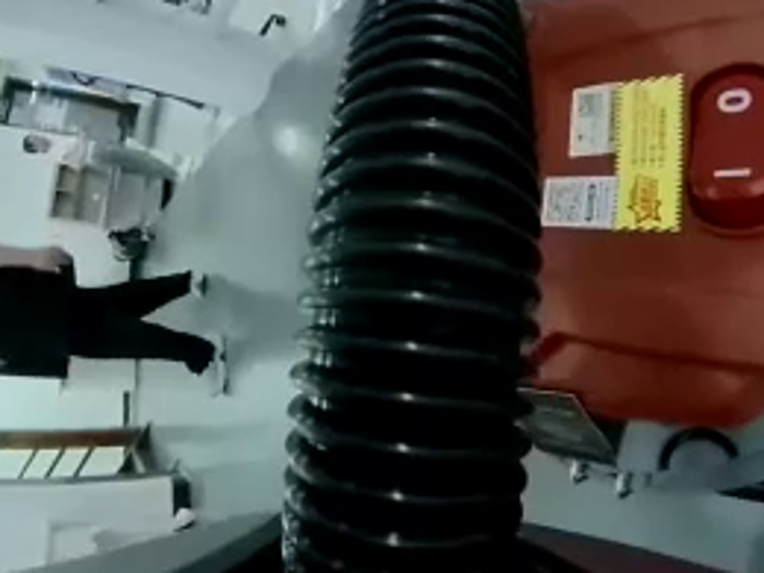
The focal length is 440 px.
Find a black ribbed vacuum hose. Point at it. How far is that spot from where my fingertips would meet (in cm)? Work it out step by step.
Where the fingertips would meet: pixel (358, 506), depth ≈ 10.7 cm
Black ribbed vacuum hose: pixel (406, 445), depth ≈ 7.2 cm
Ahead = object depth - fingertip depth = 7.2 - 10.7 = -3.5 cm
Right of the fingertips ≈ 1.0 cm
Down from the fingertips ≈ -2.8 cm
Straight-line distance = √(ahead² + right² + down²) = √((-3.5)² + 1.0² + (-2.8)²) = 4.6 cm
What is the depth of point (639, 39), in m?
0.147
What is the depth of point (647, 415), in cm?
16.8
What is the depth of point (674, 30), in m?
0.137
